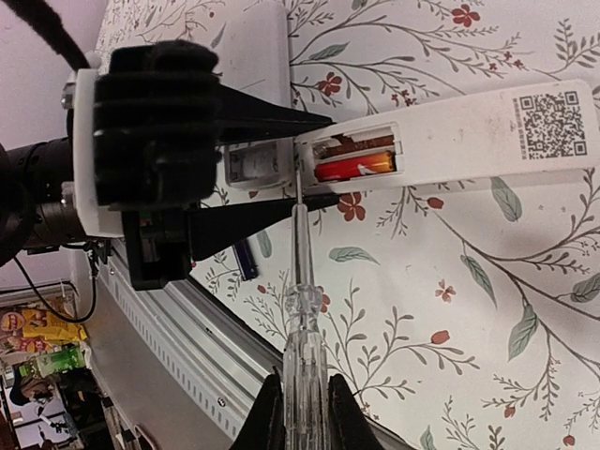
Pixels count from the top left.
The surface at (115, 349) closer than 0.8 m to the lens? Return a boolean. True
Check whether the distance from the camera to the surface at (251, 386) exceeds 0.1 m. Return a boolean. True
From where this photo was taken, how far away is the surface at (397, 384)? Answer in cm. I'd say 16.7 cm.
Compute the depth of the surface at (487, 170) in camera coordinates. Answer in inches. Looks like 4.4 in.
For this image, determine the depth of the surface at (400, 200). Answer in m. It's 0.159 m away.
